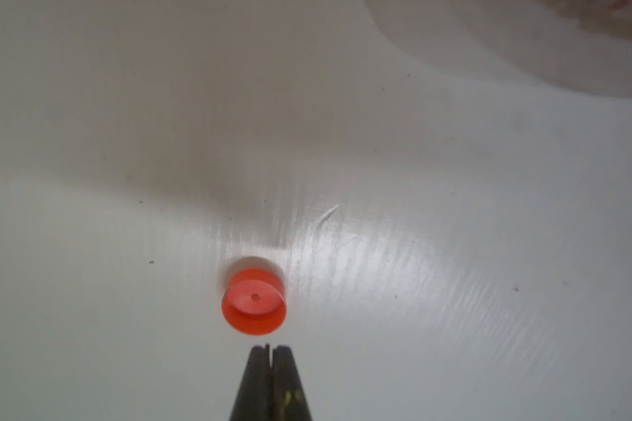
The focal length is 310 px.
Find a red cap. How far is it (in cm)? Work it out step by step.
Pixel: (252, 307)
Opposite edges: (254, 269), (254, 335)
Apparent size = 335 − 269 = 66 px
Physical size ≈ 2.8 cm
Distance from the camera = focal length × physical size / apparent size = 310 × 2.8 / 66 = 13.2 cm
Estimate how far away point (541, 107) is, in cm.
9.7
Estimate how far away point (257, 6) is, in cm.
9.1
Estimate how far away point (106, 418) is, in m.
0.167
